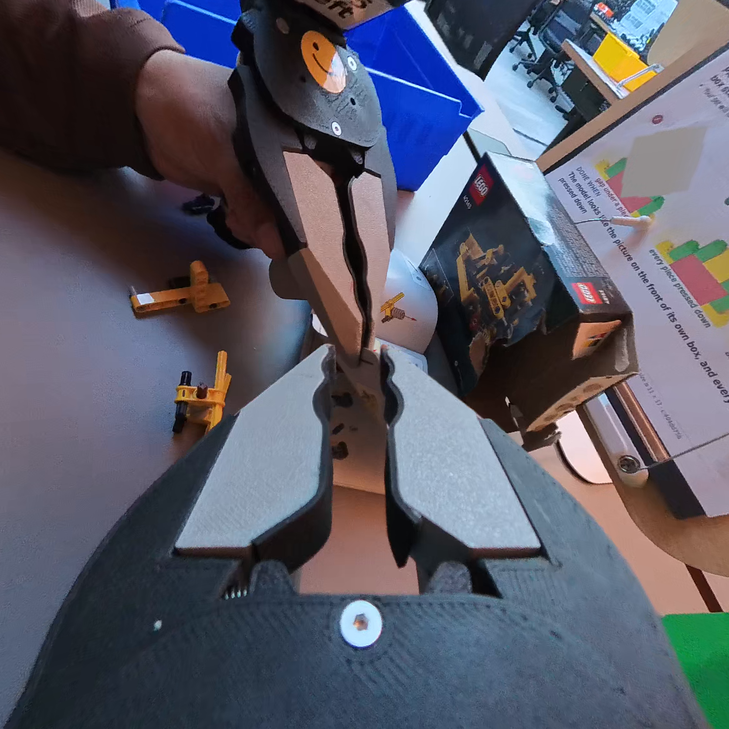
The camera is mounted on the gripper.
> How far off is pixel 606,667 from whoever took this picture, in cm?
4.4 cm
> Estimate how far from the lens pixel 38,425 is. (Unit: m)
0.165 m
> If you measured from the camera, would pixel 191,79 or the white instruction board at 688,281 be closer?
Pixel 191,79
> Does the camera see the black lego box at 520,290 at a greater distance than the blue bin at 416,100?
No
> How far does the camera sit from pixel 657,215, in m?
0.266 m
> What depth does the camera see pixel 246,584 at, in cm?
6.1 cm
